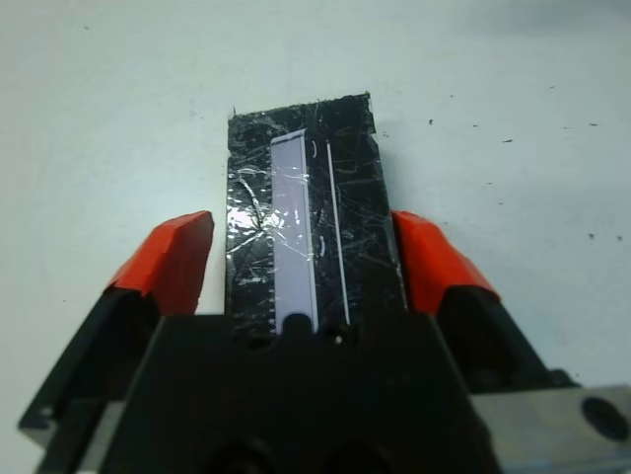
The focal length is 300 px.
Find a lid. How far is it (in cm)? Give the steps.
Pixel: (301, 212)
Edges: (227, 234), (388, 207)
Apparent span = √((388 − 227)² + (234 − 207)²) = 163 px
Actual span ≈ 5.9 cm
Depth = focal length × actual span ÷ apparent span = 300 × 5.9 ÷ 163 = 10.9 cm
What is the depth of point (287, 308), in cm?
9.8
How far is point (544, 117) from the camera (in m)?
0.14
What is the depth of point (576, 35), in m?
0.15
